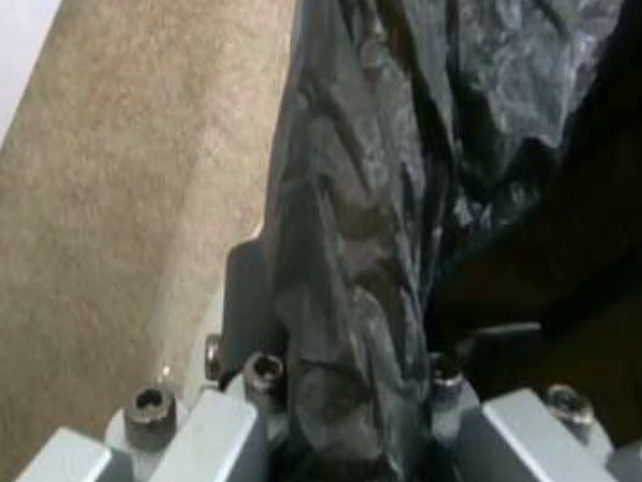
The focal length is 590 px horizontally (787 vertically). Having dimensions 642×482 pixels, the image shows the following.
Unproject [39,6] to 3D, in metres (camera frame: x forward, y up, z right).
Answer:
(0.431, 0.136, -0.217)

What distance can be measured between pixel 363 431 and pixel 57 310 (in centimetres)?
37.1

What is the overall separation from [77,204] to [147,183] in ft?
0.190

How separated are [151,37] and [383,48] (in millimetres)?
474

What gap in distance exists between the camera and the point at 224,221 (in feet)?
1.600

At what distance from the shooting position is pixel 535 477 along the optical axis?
0.248 feet

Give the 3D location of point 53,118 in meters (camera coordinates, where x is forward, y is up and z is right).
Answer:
(0.459, 0.075, -0.218)

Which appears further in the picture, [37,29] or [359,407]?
[37,29]

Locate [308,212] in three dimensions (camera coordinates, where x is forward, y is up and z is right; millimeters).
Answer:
(98, 4, -2)

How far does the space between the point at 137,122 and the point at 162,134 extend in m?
0.022

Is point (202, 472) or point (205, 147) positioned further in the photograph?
point (205, 147)

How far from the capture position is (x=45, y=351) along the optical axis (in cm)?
38.9

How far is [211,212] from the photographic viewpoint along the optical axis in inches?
19.12

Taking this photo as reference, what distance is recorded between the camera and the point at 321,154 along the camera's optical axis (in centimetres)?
10.0

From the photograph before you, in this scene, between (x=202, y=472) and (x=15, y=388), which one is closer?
(x=202, y=472)

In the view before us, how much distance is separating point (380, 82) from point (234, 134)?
0.437m

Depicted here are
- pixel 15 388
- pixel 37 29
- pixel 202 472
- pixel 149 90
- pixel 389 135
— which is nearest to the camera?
pixel 202 472

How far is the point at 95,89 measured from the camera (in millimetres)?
485

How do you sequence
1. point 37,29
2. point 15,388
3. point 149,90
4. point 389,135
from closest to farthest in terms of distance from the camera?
1. point 389,135
2. point 15,388
3. point 37,29
4. point 149,90

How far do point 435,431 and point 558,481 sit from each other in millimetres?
25

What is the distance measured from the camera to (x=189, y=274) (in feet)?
1.496

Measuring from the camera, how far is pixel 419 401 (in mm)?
94

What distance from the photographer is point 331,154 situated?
3.90 inches
